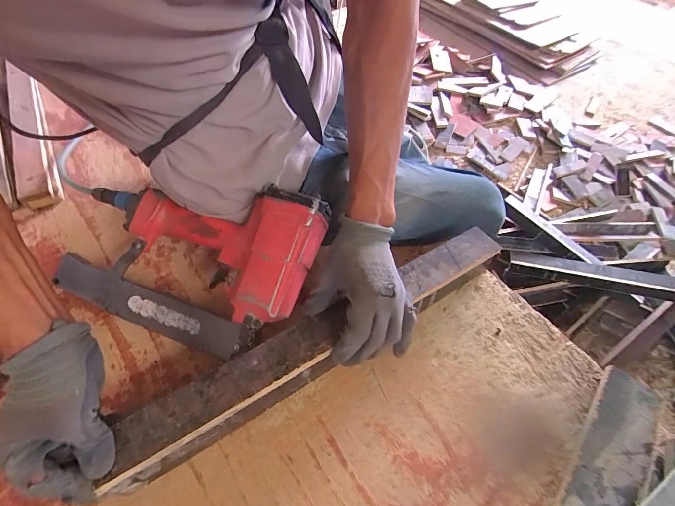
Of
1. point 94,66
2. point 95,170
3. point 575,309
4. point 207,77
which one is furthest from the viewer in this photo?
point 575,309

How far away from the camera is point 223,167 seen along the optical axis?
15.37 inches

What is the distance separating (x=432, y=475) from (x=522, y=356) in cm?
18.7

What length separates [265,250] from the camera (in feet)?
1.260

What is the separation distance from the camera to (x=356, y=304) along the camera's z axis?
0.341 metres

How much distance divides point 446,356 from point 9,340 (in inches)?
17.01

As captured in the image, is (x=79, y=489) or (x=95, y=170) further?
(x=95, y=170)

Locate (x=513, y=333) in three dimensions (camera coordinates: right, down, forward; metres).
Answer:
(0.234, 0.107, 0.442)

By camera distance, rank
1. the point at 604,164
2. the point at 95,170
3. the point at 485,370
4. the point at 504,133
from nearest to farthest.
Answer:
the point at 485,370, the point at 95,170, the point at 604,164, the point at 504,133

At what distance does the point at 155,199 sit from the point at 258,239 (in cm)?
16.5

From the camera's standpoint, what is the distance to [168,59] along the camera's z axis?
285 millimetres

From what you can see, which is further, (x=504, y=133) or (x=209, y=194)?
(x=504, y=133)

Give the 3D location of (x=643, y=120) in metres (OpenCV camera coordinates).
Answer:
(1.485, -0.646, 1.619)

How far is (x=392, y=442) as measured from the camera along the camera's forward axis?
36.4 cm

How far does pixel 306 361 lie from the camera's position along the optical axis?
1.157ft

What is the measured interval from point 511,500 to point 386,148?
386 millimetres

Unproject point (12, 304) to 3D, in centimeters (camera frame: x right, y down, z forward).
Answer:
(-26.4, 4.2, 27.1)

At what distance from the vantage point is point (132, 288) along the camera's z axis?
42.7cm

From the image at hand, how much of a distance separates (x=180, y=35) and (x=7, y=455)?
0.361m

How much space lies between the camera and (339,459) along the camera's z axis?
0.354 m

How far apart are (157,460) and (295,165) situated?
0.357m

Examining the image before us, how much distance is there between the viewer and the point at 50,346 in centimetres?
27.4
